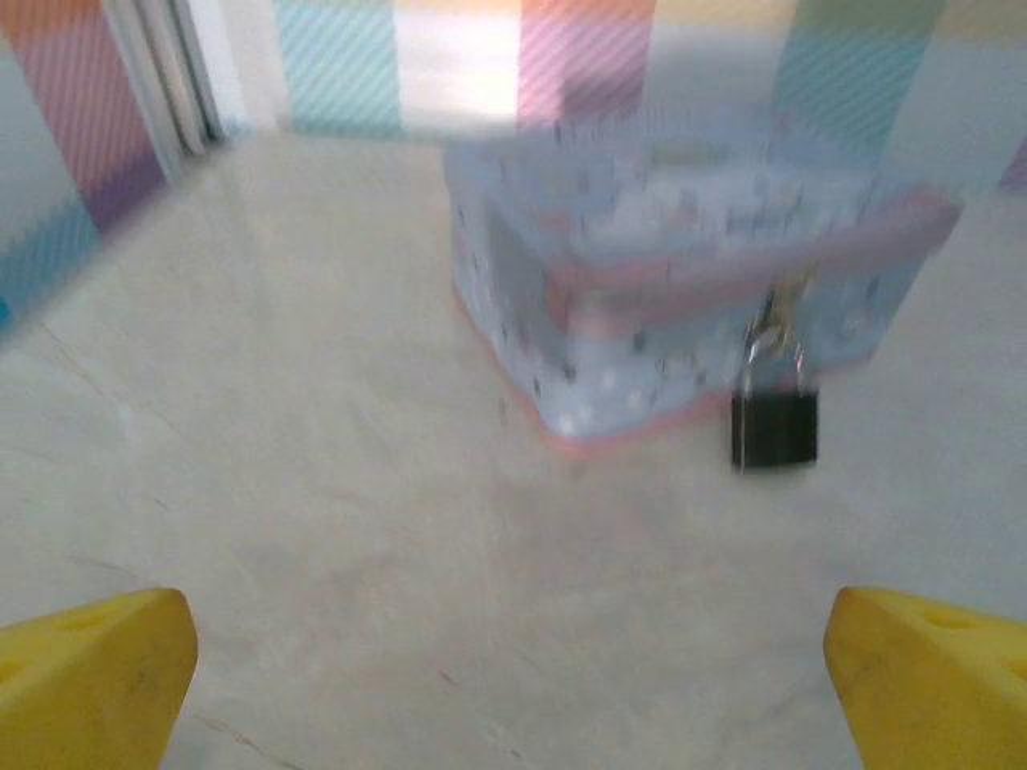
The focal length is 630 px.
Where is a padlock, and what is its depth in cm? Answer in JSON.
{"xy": [772, 413], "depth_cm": 22.7}
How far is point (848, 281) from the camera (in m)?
0.24
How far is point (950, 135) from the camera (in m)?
0.43
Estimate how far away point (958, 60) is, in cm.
39.7
